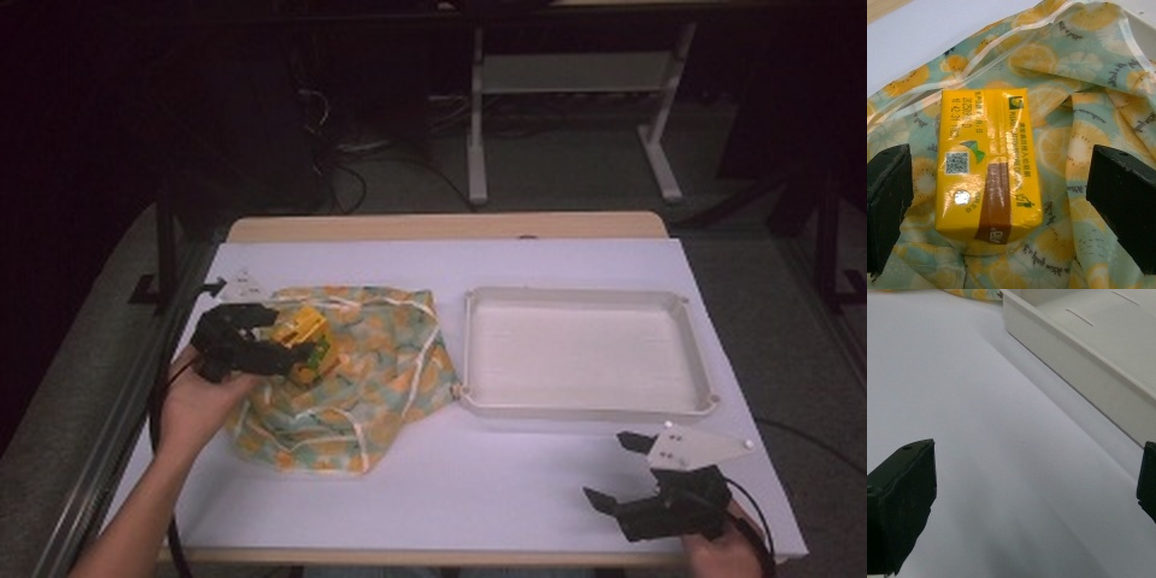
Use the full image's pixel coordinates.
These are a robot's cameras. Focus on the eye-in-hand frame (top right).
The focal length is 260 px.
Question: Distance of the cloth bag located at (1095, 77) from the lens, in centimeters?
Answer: 21 centimeters

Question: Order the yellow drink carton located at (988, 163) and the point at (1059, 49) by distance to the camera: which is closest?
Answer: the yellow drink carton located at (988, 163)

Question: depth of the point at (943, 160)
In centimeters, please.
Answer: 10 centimeters

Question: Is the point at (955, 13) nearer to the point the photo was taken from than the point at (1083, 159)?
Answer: no

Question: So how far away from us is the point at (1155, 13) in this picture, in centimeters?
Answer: 32 centimeters

